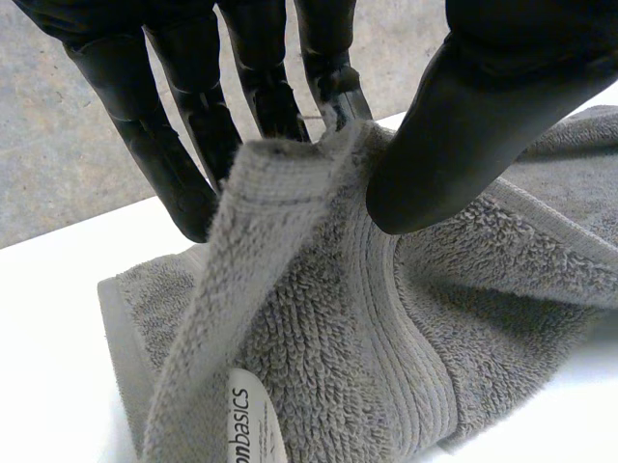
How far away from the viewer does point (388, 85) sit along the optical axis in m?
0.777

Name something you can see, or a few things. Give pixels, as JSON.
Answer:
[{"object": "white label", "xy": [246, 424]}]

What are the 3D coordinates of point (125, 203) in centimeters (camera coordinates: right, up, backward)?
(-28.4, 4.9, -58.0)

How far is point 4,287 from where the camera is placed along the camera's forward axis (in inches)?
16.77

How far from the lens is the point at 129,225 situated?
1.704 feet

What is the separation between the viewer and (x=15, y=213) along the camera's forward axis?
0.512 metres

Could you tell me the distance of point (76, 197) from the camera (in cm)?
54.4

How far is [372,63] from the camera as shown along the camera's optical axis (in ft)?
2.436

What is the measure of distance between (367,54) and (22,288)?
0.672m

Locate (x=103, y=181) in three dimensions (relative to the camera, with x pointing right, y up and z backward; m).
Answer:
(-0.304, 0.078, -0.556)

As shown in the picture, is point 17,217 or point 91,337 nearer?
point 91,337

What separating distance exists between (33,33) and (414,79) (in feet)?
2.192

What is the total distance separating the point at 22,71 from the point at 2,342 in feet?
1.123

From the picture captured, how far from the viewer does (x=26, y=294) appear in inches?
16.06

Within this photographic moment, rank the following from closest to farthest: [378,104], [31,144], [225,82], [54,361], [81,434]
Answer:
[81,434], [54,361], [31,144], [225,82], [378,104]

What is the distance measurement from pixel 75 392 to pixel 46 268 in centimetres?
23.4

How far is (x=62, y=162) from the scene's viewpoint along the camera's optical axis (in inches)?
20.58

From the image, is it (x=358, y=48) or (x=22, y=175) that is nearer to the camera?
(x=22, y=175)
